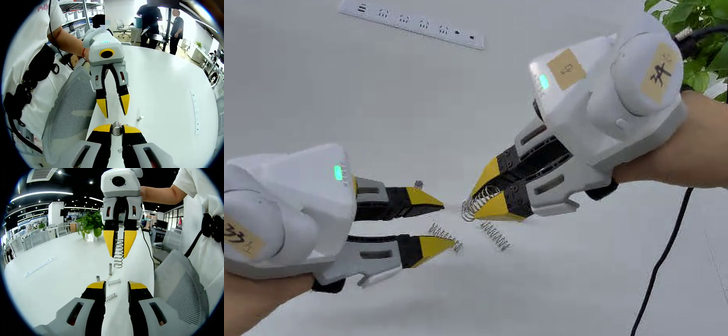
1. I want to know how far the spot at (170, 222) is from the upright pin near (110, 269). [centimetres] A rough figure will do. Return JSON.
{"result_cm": 573}
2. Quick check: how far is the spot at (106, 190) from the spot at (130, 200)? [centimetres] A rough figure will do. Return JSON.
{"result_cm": 5}
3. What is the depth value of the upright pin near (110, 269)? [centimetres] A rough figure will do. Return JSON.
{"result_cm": 30}
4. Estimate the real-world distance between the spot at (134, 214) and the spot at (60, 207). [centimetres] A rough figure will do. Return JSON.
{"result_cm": 641}
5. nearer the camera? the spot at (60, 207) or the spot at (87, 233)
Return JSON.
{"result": "spot at (87, 233)"}
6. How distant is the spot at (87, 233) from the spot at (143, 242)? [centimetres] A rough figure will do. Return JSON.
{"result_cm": 61}
